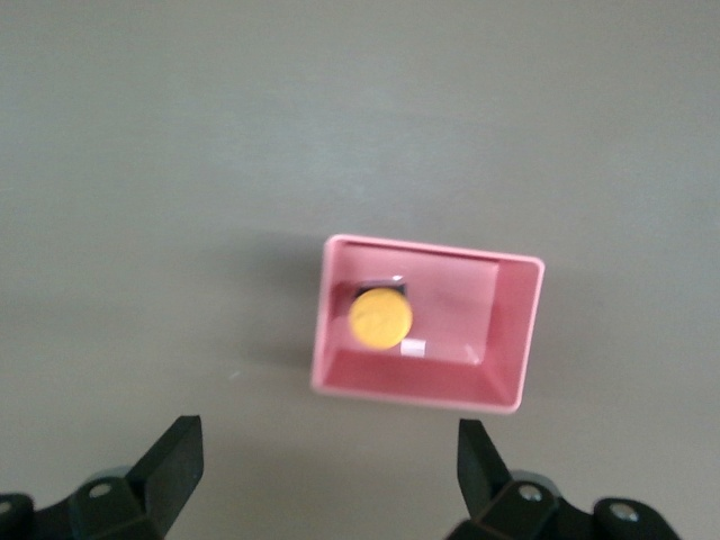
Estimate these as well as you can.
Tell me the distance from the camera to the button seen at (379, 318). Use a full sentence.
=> Relative to the camera, the button seen at (379, 318) sits at a depth of 0.274 meters.
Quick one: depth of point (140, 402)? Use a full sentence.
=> The distance between the lens and point (140, 402) is 0.372 meters.
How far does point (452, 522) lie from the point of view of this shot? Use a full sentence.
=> Measured from the camera, point (452, 522) is 0.387 meters away.
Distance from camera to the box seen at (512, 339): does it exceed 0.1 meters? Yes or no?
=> Yes
